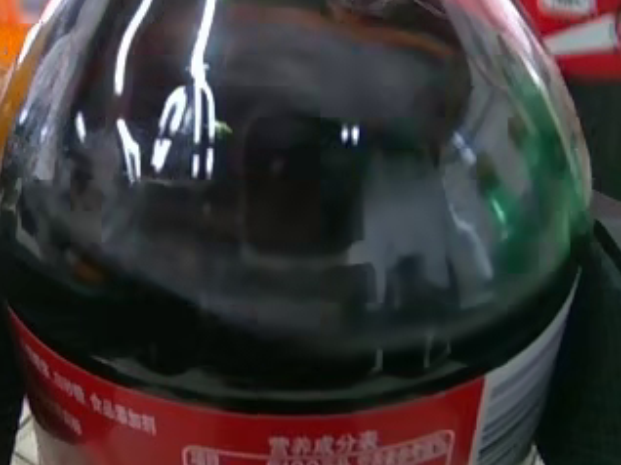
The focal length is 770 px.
Q1. Report the point-to-point distance between the surface at [584, 393] and the surface at [282, 344].
Options: 1.9 cm | 3.6 cm | 6.7 cm
A1. 3.6 cm

Q2. depth from camera for the surface at [22, 337]
Options: 28.4 cm | 13.8 cm | 6.7 cm
A2. 6.7 cm

Q3. What distance separates the surface at [282, 344] from the camera?
Options: 3.4 cm | 2.0 cm | 5.8 cm | 9.7 cm
A3. 5.8 cm

Q4. Find which of the surface at [586, 247] and the surface at [551, 32] lies farther from the camera.
Options: the surface at [551, 32] | the surface at [586, 247]
A4. the surface at [551, 32]

Q5. Determine whether the surface at [178, 438] is positioned at a distance of less than 3 cm from the camera.
Options: No | Yes
A5. No

Q6. Length of the straight line joining the surface at [6, 272] and the surface at [22, 337]?
A6. 0.6 cm

Q7. Please report the distance between the lens and the surface at [6, 272].
Options: 6.6 cm | 30.9 cm | 14.2 cm
A7. 6.6 cm

Q8. distance the surface at [178, 438] and the surface at [586, 247]
Options: 19.6 cm | 4.2 cm | 42.5 cm | 9.0 cm
A8. 4.2 cm

